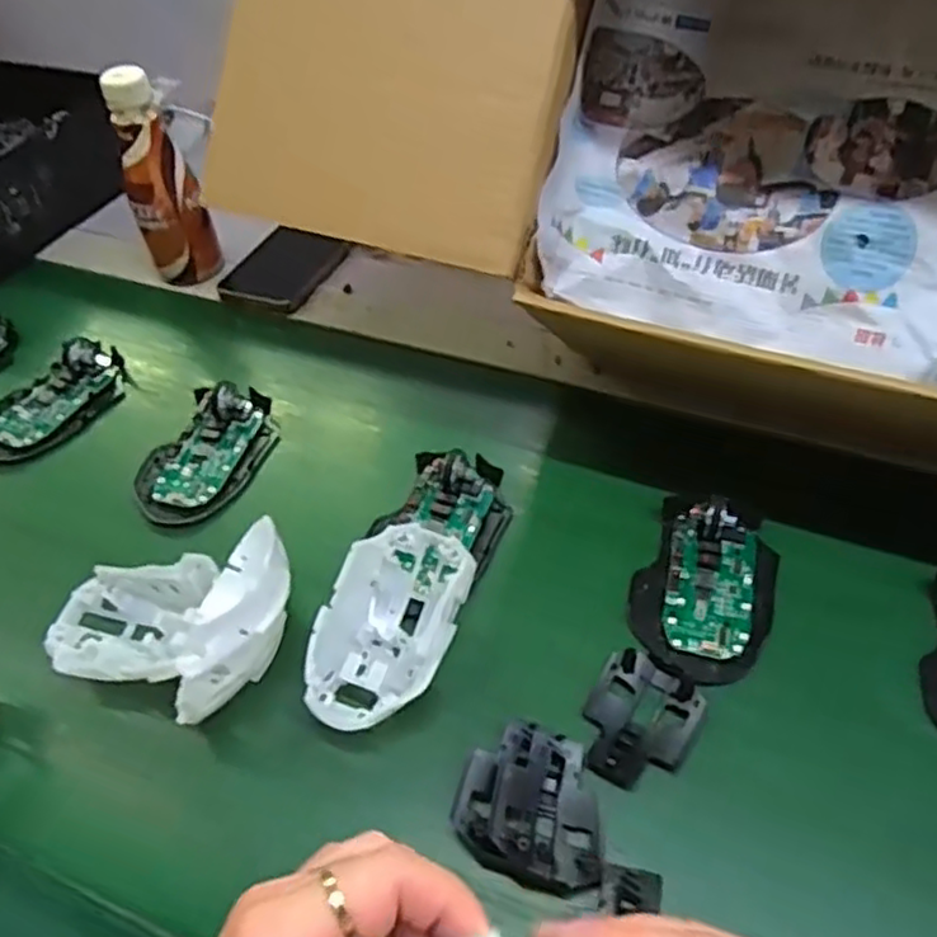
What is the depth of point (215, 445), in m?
0.517
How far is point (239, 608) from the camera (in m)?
0.395
